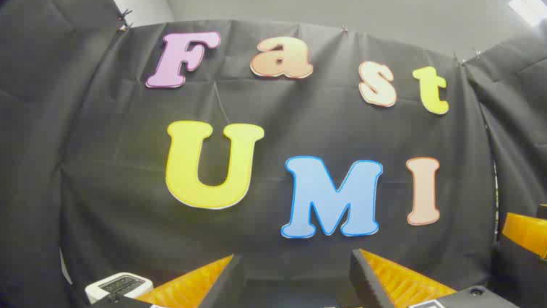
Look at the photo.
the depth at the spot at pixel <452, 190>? 770 mm
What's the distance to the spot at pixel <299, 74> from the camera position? 868 mm
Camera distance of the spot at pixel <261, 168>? 775 mm
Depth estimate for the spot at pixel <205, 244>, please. 699 mm
